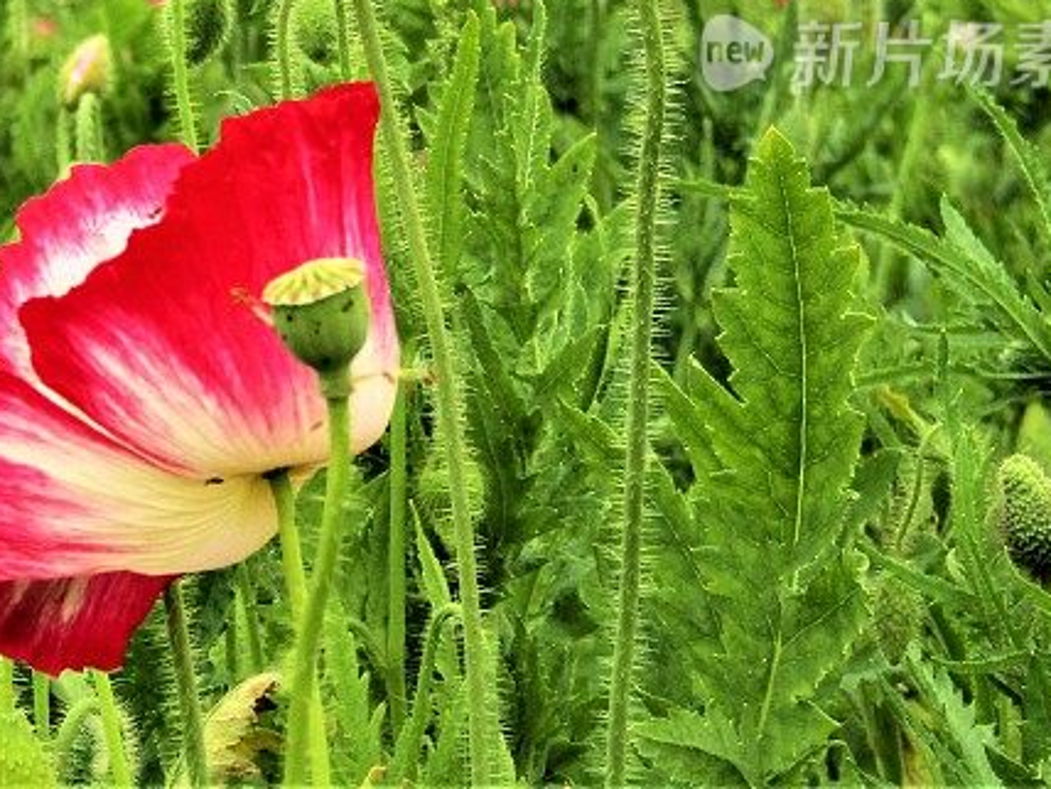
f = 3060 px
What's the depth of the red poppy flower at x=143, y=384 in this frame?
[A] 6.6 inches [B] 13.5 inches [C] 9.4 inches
[B]
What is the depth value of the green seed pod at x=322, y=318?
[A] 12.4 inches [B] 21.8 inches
[A]
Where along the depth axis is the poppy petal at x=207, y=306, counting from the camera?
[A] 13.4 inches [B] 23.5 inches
[A]
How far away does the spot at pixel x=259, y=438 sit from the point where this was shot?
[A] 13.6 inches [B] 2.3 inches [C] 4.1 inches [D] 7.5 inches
[A]
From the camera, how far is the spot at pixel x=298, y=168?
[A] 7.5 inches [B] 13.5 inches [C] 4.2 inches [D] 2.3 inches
[B]
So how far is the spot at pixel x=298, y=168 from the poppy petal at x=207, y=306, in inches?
0.7 inches
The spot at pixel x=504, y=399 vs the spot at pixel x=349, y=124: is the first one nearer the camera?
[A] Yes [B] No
[B]
